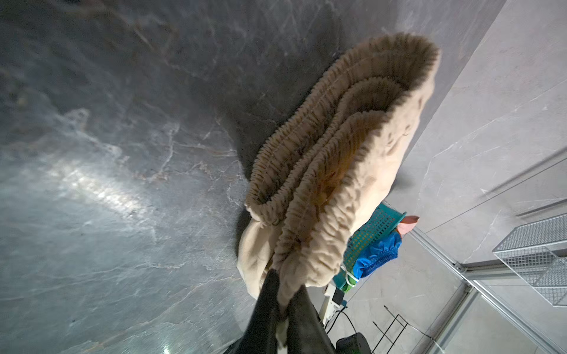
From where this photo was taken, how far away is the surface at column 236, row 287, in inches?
9.9 in
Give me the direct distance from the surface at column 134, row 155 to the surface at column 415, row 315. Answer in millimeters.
1094 mm
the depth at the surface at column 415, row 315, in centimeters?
80.4 cm
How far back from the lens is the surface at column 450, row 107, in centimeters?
46.9 cm
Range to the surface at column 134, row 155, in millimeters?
72 mm
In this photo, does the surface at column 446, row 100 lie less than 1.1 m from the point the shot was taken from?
yes
